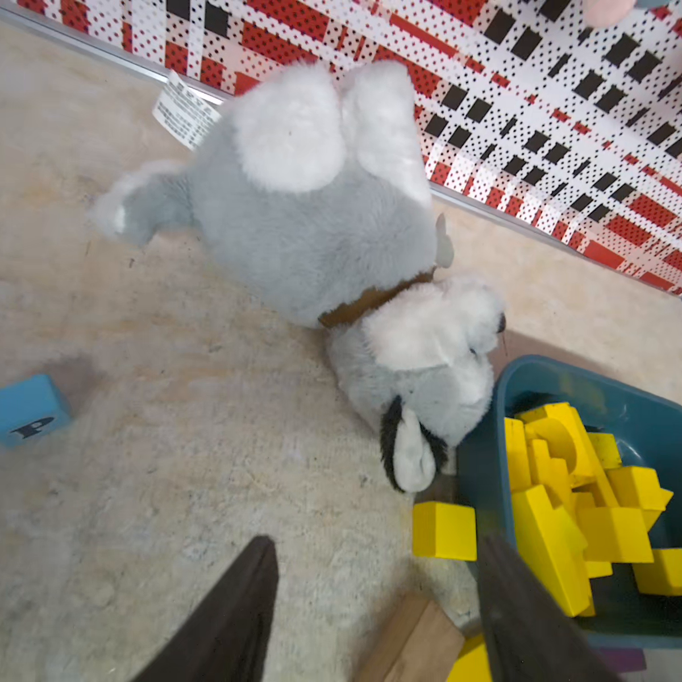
If the yellow cube @ (614, 527) were slid straight toward the grey plush dog @ (303, 190), would it move right or left across the image?
(A) right (B) left
Answer: B
If the yellow cube @ (614, 527) is pushed straight away from the grey plush dog @ (303, 190), which way does the yellow cube @ (614, 527) slide in the image, left or right?
(A) left (B) right
Answer: B
